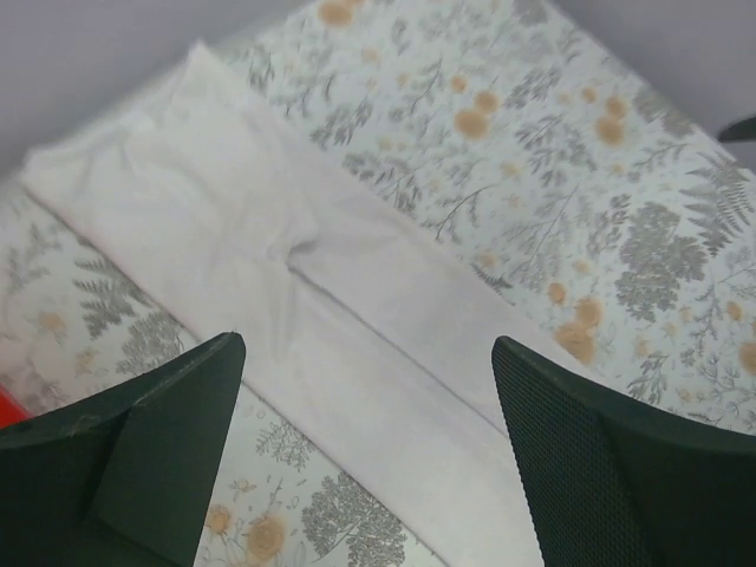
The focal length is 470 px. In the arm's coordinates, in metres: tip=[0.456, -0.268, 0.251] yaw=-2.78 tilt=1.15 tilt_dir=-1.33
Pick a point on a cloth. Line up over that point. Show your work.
Cloth: at (227, 217)
Spot straight below the gripper: (288, 385)
Error right in the image ~ -0.062 m
Error up in the image ~ 0.150 m
Image right, in the arm's axes = (cos(yaw), sin(yaw)) = (cos(-2.78), sin(-2.78)) = (-0.935, -0.354)
Image up, in the arm's axes = (-sin(yaw), cos(yaw)) = (0.354, -0.935)
Move = error right * image right + error up * image up = -0.062 * (-0.935, -0.354) + 0.150 * (0.354, -0.935) = (0.111, -0.118) m
Goal = tip + move = (0.456, -0.268) + (0.111, -0.118) = (0.567, -0.386) m
Length of the move = sqrt(0.111**2 + (-0.118)**2) = 0.162 m
Lined up before the move (within 0.02 m)? 0.162 >= 0.02, so no
